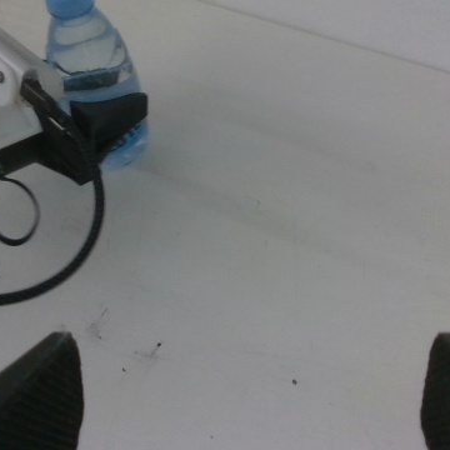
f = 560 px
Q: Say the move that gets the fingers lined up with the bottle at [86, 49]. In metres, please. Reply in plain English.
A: Move 0.101m to the left and 0.052m up to align with the bottle at [86, 49].
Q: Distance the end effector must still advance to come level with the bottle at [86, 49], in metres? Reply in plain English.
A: That'd be 0.315m.
